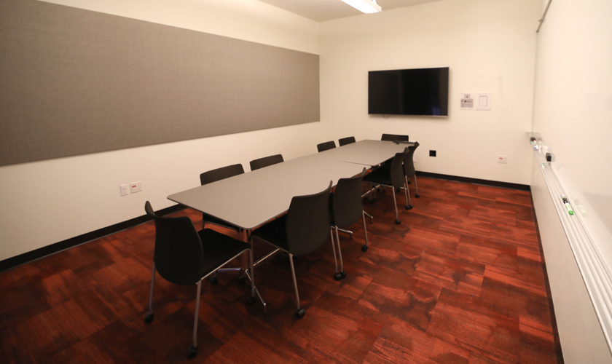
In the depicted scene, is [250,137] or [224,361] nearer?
[224,361]

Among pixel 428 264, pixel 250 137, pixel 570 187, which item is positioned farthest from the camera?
pixel 250 137

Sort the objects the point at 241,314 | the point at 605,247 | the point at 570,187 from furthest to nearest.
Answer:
the point at 241,314 > the point at 570,187 > the point at 605,247

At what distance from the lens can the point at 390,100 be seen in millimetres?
5770

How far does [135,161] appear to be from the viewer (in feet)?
12.2

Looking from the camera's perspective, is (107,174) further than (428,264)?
Yes

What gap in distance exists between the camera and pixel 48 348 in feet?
6.42

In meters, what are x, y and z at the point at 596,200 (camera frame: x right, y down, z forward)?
(1.15, 0.07, 1.18)

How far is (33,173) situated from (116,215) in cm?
90

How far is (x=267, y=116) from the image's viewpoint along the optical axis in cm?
552

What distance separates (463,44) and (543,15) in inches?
57.5

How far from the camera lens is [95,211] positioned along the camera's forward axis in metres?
3.42

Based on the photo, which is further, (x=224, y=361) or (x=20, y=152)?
(x=20, y=152)

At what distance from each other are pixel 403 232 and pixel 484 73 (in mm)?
3203

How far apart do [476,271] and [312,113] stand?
479 cm

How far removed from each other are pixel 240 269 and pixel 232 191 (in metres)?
0.70

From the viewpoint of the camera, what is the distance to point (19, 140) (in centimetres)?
281

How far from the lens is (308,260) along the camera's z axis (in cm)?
294

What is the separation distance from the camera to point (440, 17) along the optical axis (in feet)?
16.5

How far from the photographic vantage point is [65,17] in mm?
2973

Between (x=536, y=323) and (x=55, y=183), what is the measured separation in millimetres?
4394

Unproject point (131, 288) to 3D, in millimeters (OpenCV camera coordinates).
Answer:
(-1485, 908, 2547)

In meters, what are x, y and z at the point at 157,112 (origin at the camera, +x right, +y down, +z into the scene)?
(-1.92, -0.89, 3.85)
